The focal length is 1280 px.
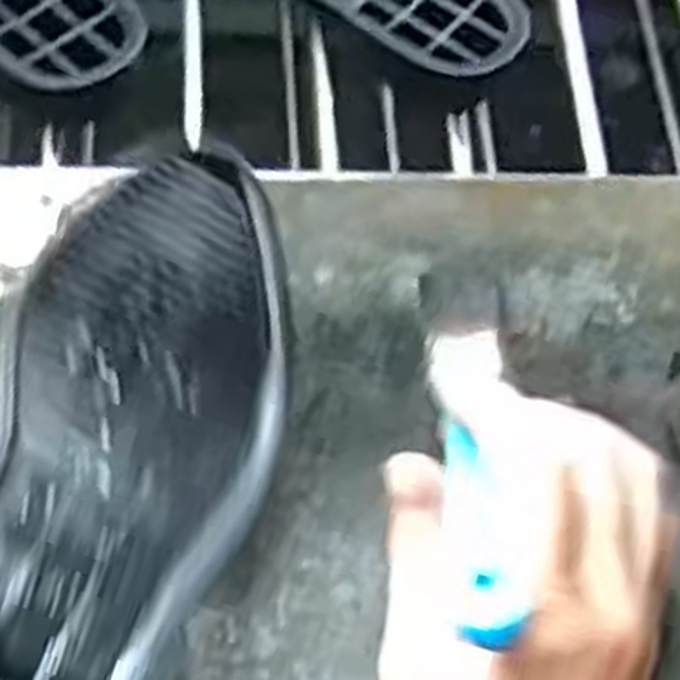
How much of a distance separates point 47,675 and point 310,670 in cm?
12.4

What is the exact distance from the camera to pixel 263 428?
414 mm

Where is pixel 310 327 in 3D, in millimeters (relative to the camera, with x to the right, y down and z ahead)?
(-12, -5, 498)

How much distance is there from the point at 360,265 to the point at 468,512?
0.16 m

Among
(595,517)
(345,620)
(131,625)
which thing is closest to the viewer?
(131,625)

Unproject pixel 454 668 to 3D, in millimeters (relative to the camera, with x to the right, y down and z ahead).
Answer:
(34, 97, 384)

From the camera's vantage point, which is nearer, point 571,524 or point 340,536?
point 571,524

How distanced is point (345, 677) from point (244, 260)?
147 mm

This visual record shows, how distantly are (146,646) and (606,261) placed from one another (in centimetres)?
27.5

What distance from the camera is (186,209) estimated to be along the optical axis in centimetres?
44.9

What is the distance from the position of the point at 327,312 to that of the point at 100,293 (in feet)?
0.38

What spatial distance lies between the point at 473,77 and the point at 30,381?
0.31 meters

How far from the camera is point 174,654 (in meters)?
0.43

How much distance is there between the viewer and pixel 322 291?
1.669 feet

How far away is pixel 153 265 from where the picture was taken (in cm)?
43.2

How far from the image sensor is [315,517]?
0.46 metres

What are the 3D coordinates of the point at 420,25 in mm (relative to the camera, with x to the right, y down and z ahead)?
(38, -151, 626)

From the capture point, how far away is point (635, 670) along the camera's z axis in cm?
38.7

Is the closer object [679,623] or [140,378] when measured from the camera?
[140,378]

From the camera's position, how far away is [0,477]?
352mm

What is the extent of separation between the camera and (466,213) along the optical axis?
0.54 m

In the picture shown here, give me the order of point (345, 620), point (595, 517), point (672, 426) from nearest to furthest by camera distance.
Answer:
point (595, 517), point (345, 620), point (672, 426)

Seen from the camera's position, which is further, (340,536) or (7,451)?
(340,536)
